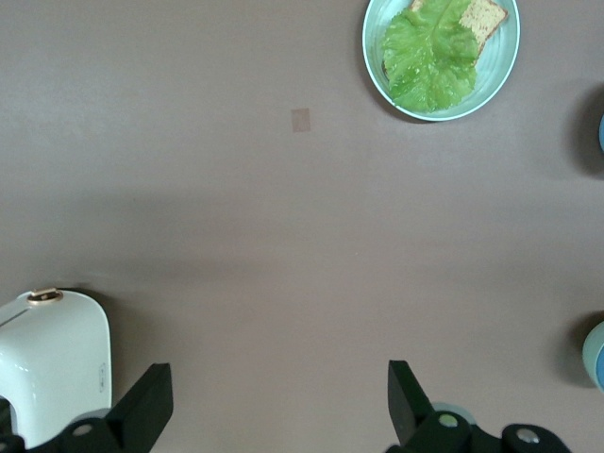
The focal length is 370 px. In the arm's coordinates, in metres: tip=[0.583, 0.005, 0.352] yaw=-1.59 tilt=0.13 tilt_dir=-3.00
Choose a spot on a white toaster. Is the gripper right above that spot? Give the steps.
White toaster: pixel (55, 349)
Spot straight below the gripper: (291, 219)
Offset right in the picture ≈ -0.276 m
Offset up in the picture ≈ -0.123 m
Picture right, in the arm's axes = (cos(yaw), sin(yaw)) = (cos(-1.59), sin(-1.59)) = (-0.019, -1.000)
Picture up, in the arm's axes = (-sin(yaw), cos(yaw)) = (1.000, -0.019)
Move = offset right · picture right + offset up · picture up = -0.276 · (-0.019, -1.000) + (-0.123) · (1.000, -0.019) = (-0.118, 0.278) m
New position = tip + move = (0.583, 0.005) + (-0.118, 0.278) = (0.465, 0.283) m
Distance to move = √((-0.118)² + 0.278²) = 0.302 m
Lined up (within 0.02 m)? 0.302 ≥ 0.02, so no
